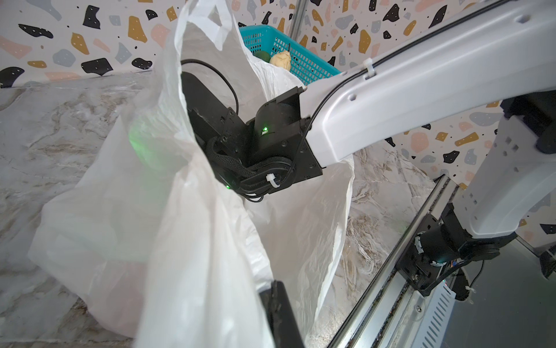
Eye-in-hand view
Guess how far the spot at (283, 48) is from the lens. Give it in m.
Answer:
0.640
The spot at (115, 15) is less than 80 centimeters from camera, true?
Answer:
yes
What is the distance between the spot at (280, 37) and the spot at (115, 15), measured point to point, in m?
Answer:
0.432
